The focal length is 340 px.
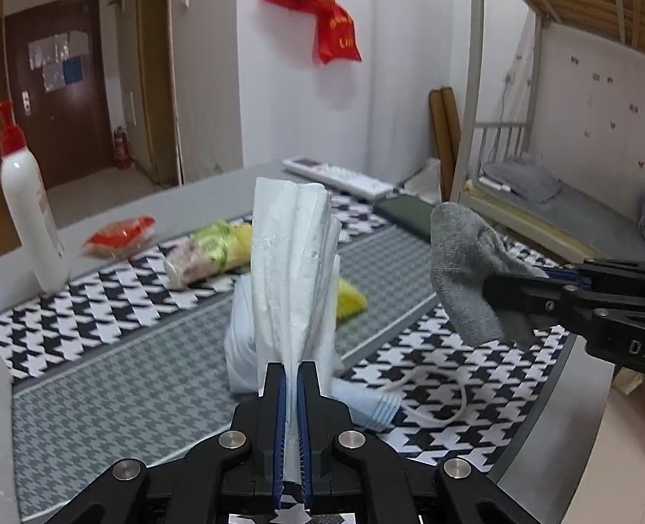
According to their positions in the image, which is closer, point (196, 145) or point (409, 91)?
point (196, 145)

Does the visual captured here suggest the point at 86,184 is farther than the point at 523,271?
Yes

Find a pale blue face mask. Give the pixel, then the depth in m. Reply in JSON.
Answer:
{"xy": [365, 400], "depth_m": 0.168}

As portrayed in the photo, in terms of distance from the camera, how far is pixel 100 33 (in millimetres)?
2341

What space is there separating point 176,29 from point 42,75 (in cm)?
214.1

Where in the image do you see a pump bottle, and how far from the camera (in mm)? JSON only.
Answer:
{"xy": [29, 208], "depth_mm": 221}

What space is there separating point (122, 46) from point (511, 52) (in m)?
3.208

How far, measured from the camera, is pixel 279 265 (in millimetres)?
132

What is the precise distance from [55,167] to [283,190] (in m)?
3.850

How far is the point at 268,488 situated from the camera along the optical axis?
0.212 feet

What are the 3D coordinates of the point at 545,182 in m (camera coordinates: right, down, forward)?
(1.127, -0.409, 1.425)

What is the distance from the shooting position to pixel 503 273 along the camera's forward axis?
0.161m

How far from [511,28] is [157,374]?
246.8 cm

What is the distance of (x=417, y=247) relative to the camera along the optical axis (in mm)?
364

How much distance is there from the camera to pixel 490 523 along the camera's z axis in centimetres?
5.2

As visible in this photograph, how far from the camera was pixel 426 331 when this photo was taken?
0.257 metres

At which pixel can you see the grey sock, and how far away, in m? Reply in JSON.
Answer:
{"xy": [468, 275], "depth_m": 0.166}

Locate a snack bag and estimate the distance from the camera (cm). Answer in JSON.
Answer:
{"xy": [204, 253], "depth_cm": 28.5}

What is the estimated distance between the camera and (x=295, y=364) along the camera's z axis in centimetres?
11.4

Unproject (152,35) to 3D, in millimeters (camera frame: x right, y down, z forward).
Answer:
(-1219, -1750, 1927)

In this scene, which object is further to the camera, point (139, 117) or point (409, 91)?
point (139, 117)

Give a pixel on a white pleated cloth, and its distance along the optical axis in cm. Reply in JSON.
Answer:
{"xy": [293, 281], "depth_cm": 12.9}
